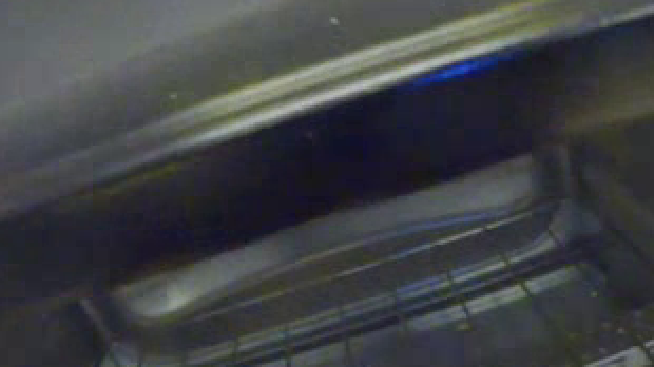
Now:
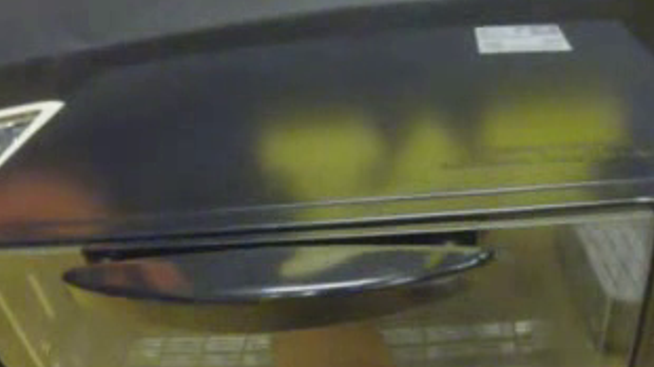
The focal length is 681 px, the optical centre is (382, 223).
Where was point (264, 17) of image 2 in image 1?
[166, 48]
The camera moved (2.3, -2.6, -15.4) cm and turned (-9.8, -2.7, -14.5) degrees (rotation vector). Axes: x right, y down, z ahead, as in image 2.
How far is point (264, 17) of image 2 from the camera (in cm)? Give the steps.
In image 1: (166, 48)
Lens distortion: too large to triangulate
Depth by eye ~ 52.8 cm
